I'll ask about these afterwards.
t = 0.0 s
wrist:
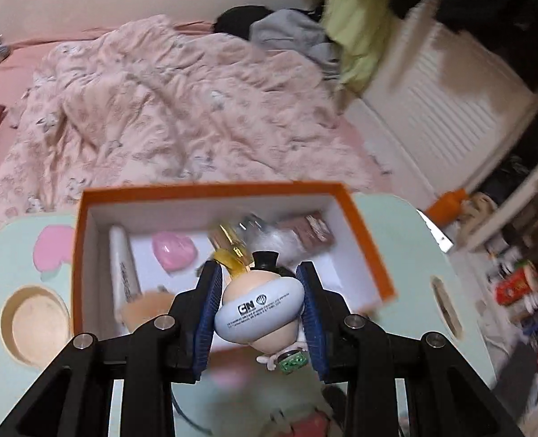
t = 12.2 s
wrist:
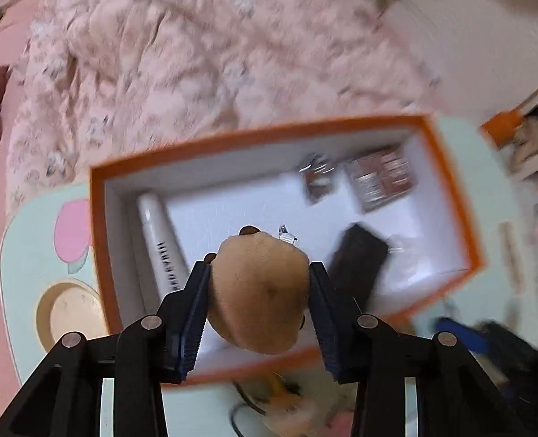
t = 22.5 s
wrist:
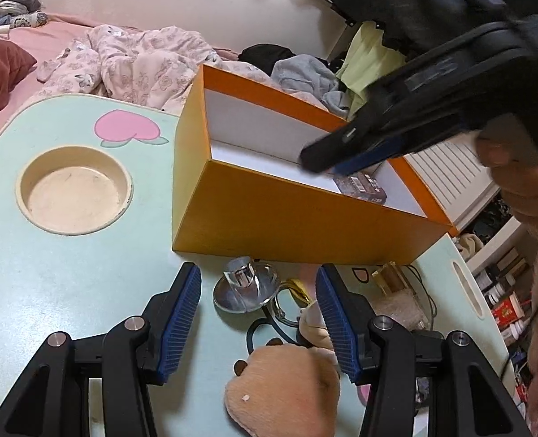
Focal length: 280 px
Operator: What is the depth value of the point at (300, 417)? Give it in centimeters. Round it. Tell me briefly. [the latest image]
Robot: The depth of the point at (300, 417) is 9 cm.
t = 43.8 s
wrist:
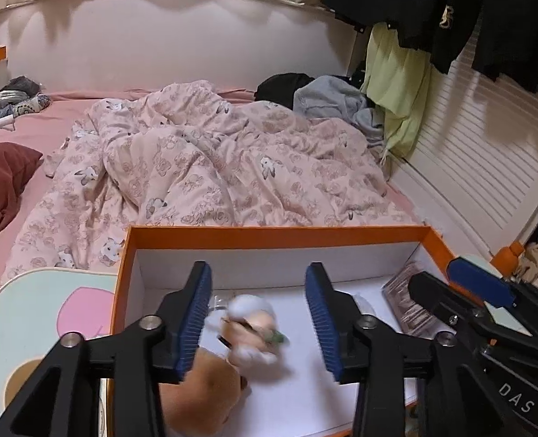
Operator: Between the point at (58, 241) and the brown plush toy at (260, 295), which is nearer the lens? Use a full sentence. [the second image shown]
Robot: Looking at the brown plush toy at (260, 295) and the point at (58, 241), the camera sits closer to the brown plush toy at (260, 295).
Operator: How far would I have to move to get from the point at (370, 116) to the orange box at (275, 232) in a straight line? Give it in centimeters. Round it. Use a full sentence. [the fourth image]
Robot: The estimated distance from the orange box at (275, 232) to the point at (370, 116) is 106 cm.
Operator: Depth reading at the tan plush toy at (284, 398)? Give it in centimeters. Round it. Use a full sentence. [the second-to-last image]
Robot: Seen from the camera, the tan plush toy at (284, 398) lies at a depth of 9 cm.
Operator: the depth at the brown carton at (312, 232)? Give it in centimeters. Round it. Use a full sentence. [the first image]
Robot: From where the picture was taken, the brown carton at (312, 232) is about 28 cm away.
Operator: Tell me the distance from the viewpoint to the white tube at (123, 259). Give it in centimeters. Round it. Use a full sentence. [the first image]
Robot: The camera sees the white tube at (123, 259) at a depth of 21 cm.
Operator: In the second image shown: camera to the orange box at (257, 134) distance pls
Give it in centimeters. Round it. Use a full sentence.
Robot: Relative to the camera, the orange box at (257, 134) sits at a depth of 15 cm.
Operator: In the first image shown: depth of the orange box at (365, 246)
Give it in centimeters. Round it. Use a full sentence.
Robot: Along the camera's viewing axis, the orange box at (365, 246) is 24 cm out.
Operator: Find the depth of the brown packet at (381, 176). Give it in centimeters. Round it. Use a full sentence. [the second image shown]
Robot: The brown packet at (381, 176) has a depth from the camera of 21 cm.
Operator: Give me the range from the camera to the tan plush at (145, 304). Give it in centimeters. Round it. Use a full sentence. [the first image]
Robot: The range from the camera to the tan plush at (145, 304) is 19 cm.
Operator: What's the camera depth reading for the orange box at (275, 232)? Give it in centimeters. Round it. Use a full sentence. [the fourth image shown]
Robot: The photo places the orange box at (275, 232) at a depth of 19 cm.
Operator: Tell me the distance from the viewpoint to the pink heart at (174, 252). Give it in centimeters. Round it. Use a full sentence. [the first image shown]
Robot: Judging by eye, the pink heart at (174, 252) is 24 cm from the camera.
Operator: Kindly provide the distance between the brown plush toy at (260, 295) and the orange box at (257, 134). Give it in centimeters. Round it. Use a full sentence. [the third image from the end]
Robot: The vector from the brown plush toy at (260, 295) to the orange box at (257, 134) has a length of 9 cm.
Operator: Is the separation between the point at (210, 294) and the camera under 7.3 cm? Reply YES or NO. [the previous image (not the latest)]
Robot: NO
